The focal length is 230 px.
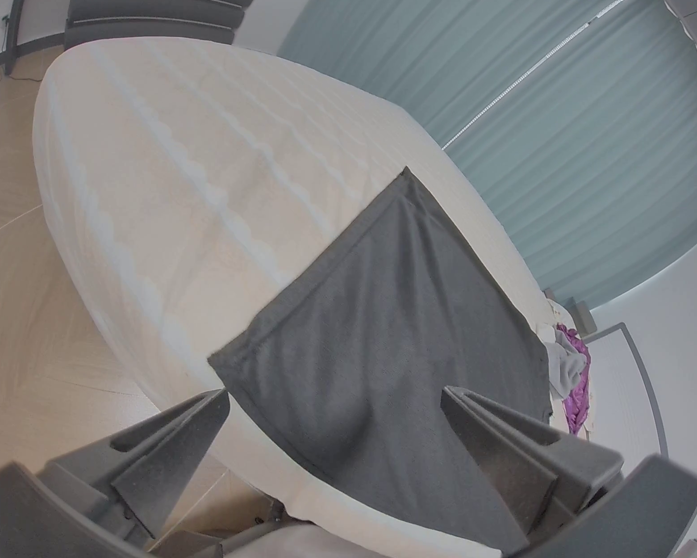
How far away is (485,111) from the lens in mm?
1156

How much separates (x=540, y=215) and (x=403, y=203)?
160.8 cm

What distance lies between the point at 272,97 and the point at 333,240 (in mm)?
260

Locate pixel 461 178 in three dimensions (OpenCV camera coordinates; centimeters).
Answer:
(53.9, -47.9, 99.7)

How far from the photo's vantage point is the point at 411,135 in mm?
765

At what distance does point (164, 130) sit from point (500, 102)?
5.753 ft

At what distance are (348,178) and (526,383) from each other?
18.38 inches

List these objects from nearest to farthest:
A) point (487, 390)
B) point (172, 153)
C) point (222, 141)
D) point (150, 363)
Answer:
point (150, 363) → point (172, 153) → point (222, 141) → point (487, 390)

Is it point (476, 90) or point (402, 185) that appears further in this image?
point (476, 90)

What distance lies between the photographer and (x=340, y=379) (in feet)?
0.447

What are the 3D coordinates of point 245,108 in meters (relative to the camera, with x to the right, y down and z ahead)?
(-0.119, -0.201, 0.220)

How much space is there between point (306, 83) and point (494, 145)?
1.404 meters

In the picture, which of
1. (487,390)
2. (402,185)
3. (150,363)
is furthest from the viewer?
(402,185)

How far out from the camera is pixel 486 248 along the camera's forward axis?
1.887 ft

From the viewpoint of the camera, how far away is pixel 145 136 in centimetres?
12.7

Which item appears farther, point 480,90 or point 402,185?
point 480,90

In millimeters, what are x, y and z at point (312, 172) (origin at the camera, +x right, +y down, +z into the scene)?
(-38, -114, 235)

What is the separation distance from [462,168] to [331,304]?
5.465 ft

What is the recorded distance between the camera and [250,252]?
14.8 cm

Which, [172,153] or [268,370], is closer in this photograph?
[268,370]

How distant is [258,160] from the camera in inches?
7.50

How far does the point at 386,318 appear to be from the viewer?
18.7 centimetres

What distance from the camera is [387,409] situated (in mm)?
147
